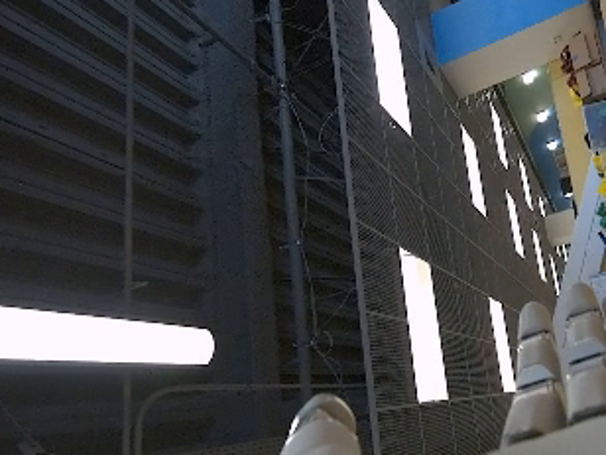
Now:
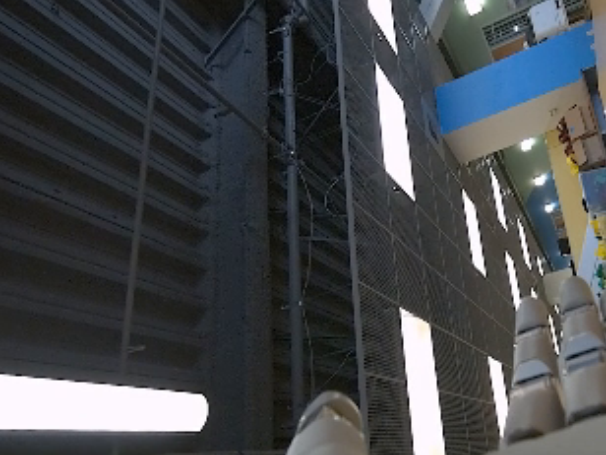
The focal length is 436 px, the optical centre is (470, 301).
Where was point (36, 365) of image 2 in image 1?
[41, 301]
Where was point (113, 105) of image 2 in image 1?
[92, 34]
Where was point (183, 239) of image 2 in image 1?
[178, 178]
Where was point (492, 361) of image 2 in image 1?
[493, 301]
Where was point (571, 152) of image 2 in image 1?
[574, 84]
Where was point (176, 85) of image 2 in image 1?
[157, 12]
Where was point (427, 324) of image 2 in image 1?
[428, 264]
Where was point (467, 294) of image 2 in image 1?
[467, 234]
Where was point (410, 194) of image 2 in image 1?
[407, 130]
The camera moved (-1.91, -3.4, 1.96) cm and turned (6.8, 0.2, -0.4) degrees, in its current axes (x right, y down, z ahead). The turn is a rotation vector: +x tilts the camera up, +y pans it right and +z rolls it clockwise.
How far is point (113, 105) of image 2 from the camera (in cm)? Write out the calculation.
Same point in image 1: (92, 34)
Lens distortion: small, but non-square pixels can throw off triangulation
Depth ~ 260.1 cm
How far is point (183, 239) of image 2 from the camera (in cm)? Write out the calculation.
Same point in image 1: (178, 178)
Lens distortion: small, but non-square pixels can throw off triangulation
Depth ~ 292.8 cm
